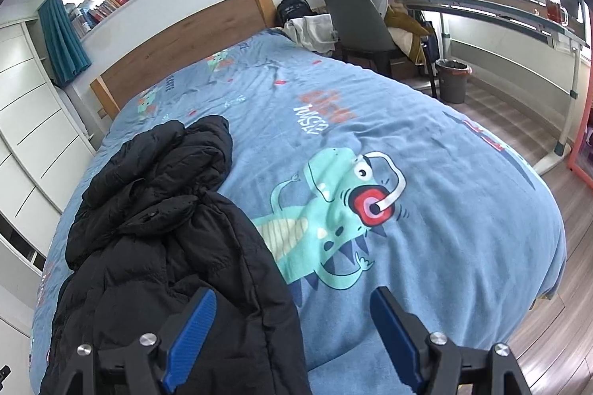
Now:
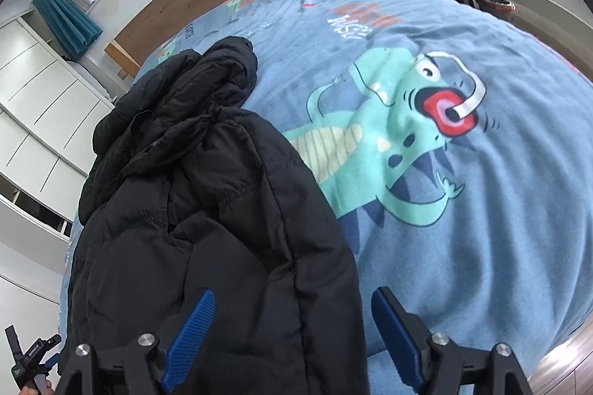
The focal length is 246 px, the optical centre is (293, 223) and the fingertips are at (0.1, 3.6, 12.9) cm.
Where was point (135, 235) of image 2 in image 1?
[140, 285]
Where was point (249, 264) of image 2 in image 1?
[232, 312]
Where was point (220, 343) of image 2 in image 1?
[219, 352]
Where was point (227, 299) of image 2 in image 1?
[219, 332]
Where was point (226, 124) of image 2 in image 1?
[211, 208]
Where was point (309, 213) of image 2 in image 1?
[270, 281]
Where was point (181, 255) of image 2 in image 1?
[181, 304]
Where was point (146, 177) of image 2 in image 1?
[144, 239]
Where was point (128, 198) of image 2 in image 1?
[130, 254]
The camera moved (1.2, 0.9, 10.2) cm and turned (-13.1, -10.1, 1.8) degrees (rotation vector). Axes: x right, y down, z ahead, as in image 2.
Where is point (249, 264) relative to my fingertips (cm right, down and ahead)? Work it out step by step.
In image 1: (232, 312)
Lens distortion: too large to triangulate
Depth by eye: about 16.2 cm
Right of the camera = (x - centre x) * depth / focal length = (249 - 293) * 16.2 / 246 = -2.9 cm
Down from the camera = (y - centre y) * depth / focal length = (264 - 223) * 16.2 / 246 = 2.7 cm
Offset = (right, down, depth) - fingertips = (-2.9, 2.7, 16.2) - (0.1, 3.6, 12.9) = (-3.0, -0.9, 3.3) cm
Between the fingers? no
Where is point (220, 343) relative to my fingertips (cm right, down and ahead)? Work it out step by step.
In image 1: (219, 352)
Lens distortion: too large to triangulate
Depth by eye: about 10.6 cm
Right of the camera: about -3.6 cm
Down from the camera: about 5.9 cm
Offset = (right, down, depth) - fingertips = (-3.6, 5.9, 10.6) - (0.1, 3.6, 12.9) = (-3.7, 2.3, -2.3) cm
Between the fingers? maybe
